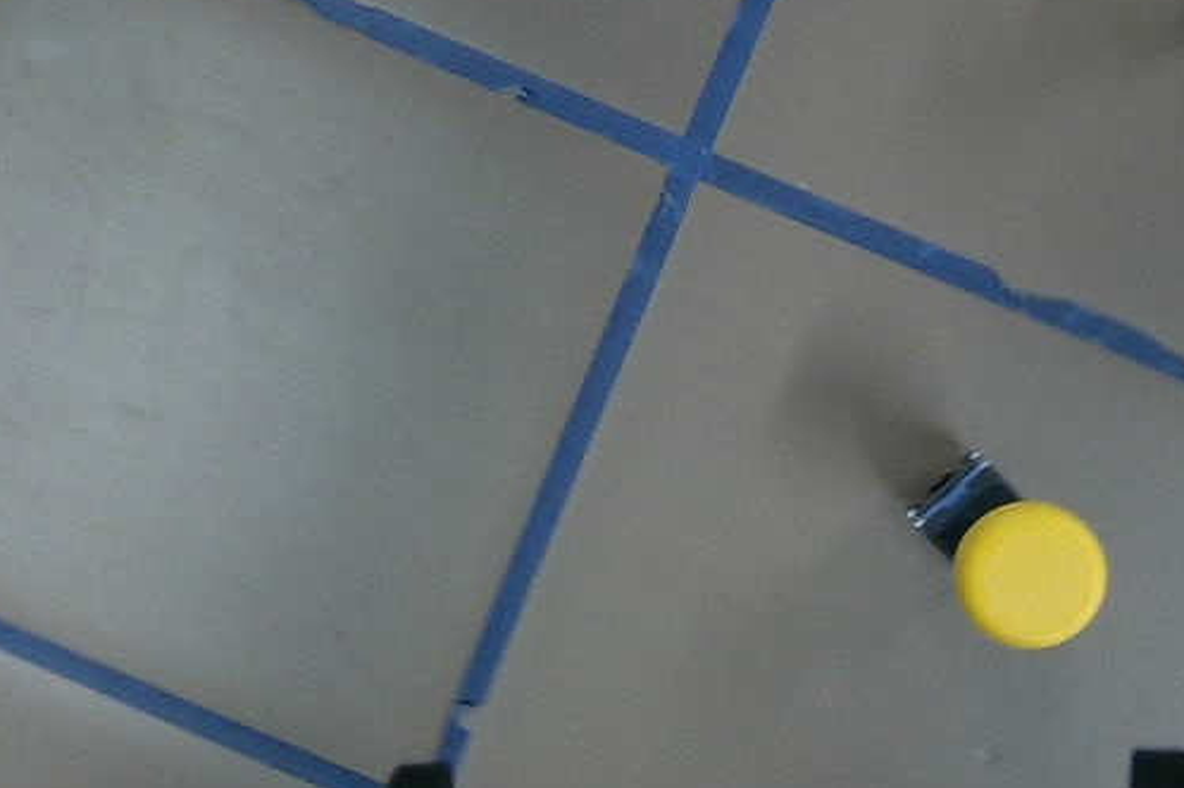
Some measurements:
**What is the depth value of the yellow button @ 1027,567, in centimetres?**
Relative to the camera, the yellow button @ 1027,567 sits at a depth of 28.4 centimetres.

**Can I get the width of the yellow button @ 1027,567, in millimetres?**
Edge to edge, the yellow button @ 1027,567 spans 38 millimetres.

